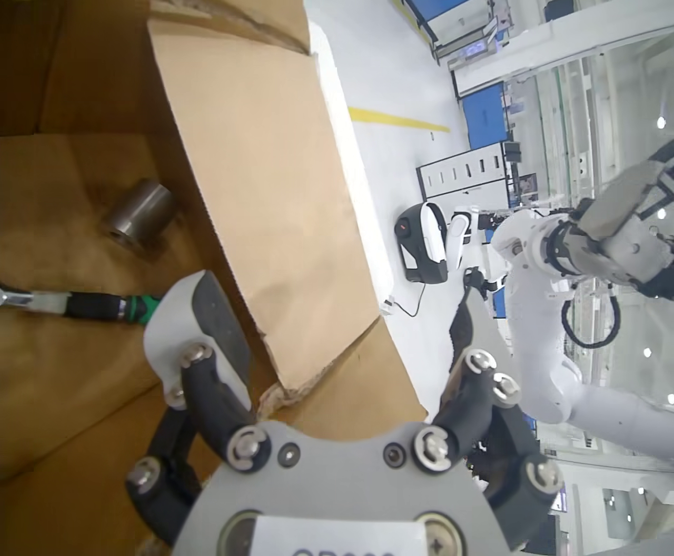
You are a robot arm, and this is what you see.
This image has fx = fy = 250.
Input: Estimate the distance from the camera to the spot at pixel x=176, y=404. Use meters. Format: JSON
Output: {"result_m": 0.08}
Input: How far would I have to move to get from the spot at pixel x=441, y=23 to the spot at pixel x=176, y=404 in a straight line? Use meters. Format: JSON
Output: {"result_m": 5.52}
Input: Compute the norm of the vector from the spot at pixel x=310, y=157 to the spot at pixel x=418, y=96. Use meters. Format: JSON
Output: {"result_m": 3.93}
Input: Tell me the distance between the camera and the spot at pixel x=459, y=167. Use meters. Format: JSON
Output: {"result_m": 2.63}
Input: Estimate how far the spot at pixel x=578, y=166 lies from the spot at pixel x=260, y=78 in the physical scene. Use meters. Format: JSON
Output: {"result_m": 8.40}
